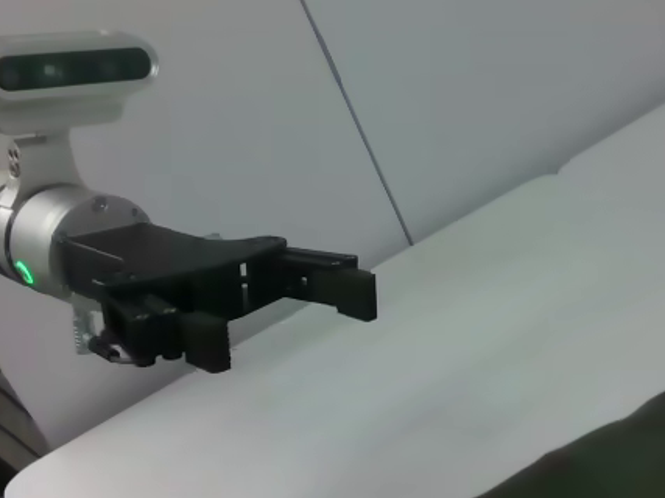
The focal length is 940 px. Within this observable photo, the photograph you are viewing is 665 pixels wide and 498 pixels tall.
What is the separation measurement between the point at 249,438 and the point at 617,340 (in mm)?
285

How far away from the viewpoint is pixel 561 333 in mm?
645

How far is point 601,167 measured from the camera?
89.8cm

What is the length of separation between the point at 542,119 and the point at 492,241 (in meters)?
0.186

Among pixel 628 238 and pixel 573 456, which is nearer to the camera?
pixel 573 456

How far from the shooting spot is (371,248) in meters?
0.947

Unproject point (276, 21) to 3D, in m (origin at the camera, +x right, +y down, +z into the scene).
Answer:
(-0.051, -0.209, 0.870)

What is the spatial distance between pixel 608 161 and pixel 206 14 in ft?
1.316

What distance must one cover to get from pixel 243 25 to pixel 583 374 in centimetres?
46.0

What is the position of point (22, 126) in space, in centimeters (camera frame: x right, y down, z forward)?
(-14.3, -5.7, 44.9)

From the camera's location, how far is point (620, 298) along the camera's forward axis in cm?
65.4

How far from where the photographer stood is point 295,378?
77.9cm

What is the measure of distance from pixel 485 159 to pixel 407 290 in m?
0.196

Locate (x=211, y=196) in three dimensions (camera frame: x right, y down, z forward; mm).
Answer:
(-114, -49, 891)

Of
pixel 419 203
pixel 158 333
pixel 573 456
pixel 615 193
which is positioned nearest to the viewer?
pixel 158 333

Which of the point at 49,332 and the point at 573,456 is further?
the point at 49,332

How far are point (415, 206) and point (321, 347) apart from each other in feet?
0.689

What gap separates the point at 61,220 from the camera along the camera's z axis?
1.441ft

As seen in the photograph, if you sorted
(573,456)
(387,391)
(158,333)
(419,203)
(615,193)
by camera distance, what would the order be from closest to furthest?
(158,333) < (573,456) < (387,391) < (615,193) < (419,203)

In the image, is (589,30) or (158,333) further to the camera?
(589,30)

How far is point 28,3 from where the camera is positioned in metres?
0.808

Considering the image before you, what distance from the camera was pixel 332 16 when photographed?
34.77 inches

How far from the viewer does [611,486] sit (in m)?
0.477
